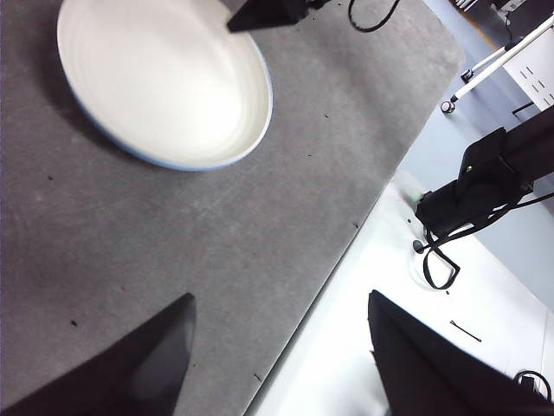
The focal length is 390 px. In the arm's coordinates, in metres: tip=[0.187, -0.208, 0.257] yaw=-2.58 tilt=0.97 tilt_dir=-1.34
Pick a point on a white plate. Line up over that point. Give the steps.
White plate: pixel (176, 87)
Going straight down, the gripper lands at: (152, 388)
Error right in the image ~ -0.029 m (measured parallel to the ground, though from here the point appears right of the landing spot)
Error up in the image ~ 0.294 m
Image right, in the arm's axes = (cos(yaw), sin(yaw)) = (cos(-2.58), sin(-2.58)) = (-0.846, -0.533)
Image up, in the arm's axes = (-sin(yaw), cos(yaw)) = (0.533, -0.846)
Move = error right * image right + error up * image up = -0.029 * (-0.846, -0.533) + 0.294 * (0.533, -0.846) = (0.181, -0.233) m
Goal = tip + move = (0.187, -0.208) + (0.181, -0.233) = (0.368, -0.441) m
Length of the move = sqrt(0.181**2 + (-0.233)**2) = 0.295 m
Lined up before moving (within 0.02 m)? 0.295 >= 0.02, so no
